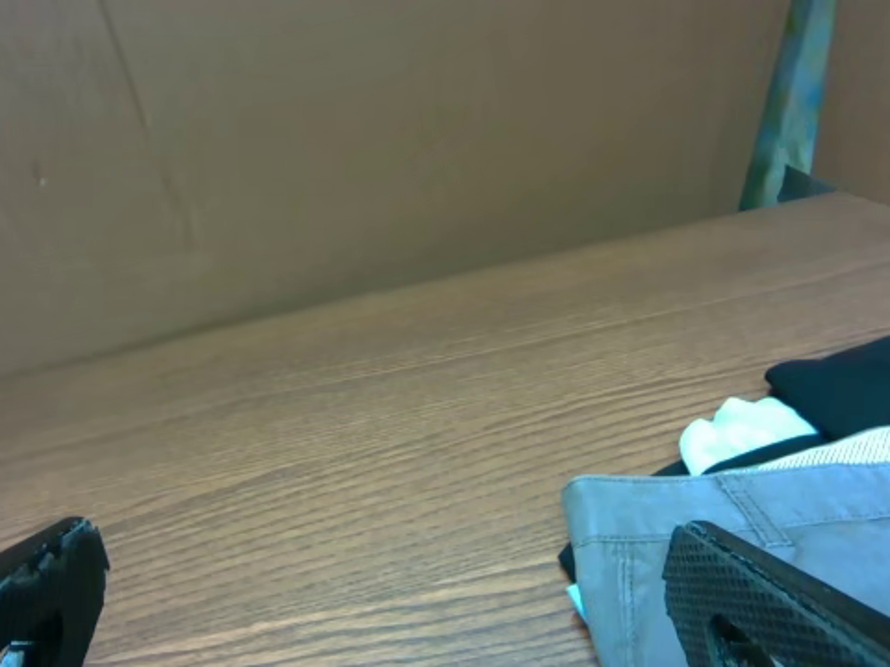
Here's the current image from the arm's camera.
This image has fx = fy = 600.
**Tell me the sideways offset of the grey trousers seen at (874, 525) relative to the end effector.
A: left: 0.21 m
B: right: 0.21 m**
B

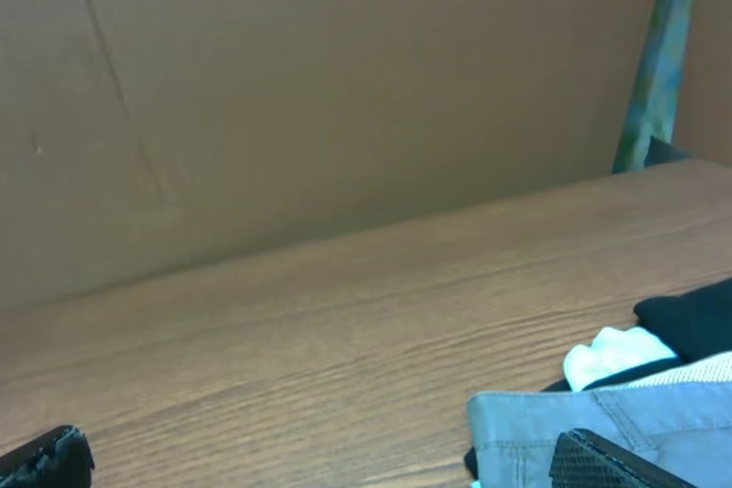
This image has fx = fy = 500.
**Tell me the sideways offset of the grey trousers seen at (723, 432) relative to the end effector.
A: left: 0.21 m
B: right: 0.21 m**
B

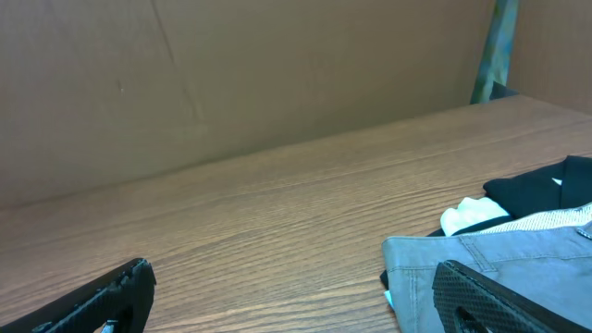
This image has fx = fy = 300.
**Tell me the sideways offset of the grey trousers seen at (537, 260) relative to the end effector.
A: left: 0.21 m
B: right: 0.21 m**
B

